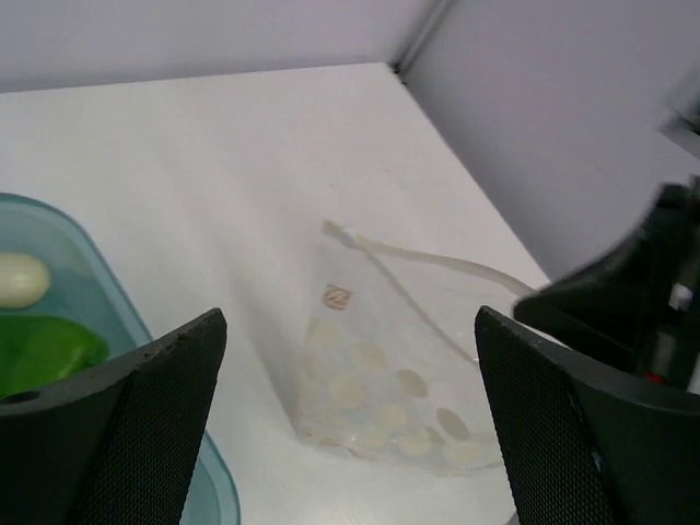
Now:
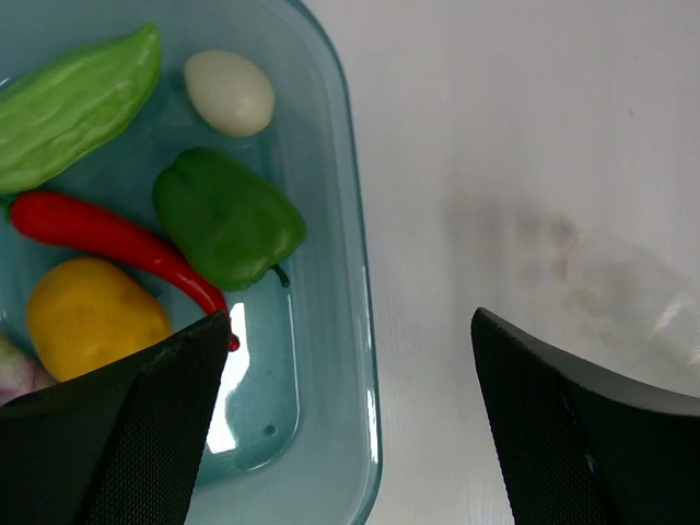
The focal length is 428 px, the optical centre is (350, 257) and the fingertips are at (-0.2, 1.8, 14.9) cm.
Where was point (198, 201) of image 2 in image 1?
out of view
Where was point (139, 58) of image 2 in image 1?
out of view
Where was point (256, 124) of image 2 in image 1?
[38, 289]
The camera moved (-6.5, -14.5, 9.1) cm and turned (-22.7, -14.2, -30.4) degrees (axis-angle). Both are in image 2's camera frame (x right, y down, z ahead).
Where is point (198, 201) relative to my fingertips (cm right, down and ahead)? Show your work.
Match in image 1: out of view, so can't triangulate
Depth by eye ≈ 25.2 cm
Right of the camera = (x - centre x) * depth / focal length = (198 - 350) * 25.2 / 428 = -8.9 cm
Down from the camera = (y - centre y) * depth / focal length = (201 - 257) * 25.2 / 428 = -3.3 cm
Offset = (right, down, depth) - fingertips = (-8.9, -3.3, 25.2) - (-0.2, 1.8, 14.9) = (-8.7, -5.1, 10.3) cm
Would the fingertips close on that exact spot? no
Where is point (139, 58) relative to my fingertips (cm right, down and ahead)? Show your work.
Match in image 1: out of view, so can't triangulate
Depth by eye ≈ 24.5 cm
Right of the camera = (x - centre x) * depth / focal length = (139 - 350) * 24.5 / 428 = -12.1 cm
Down from the camera = (y - centre y) * depth / focal length = (58 - 257) * 24.5 / 428 = -11.4 cm
Offset = (right, down, depth) - fingertips = (-12.1, -11.4, 24.5) - (-0.2, 1.8, 14.9) = (-11.9, -13.2, 9.6) cm
Would the fingertips close on that exact spot? no
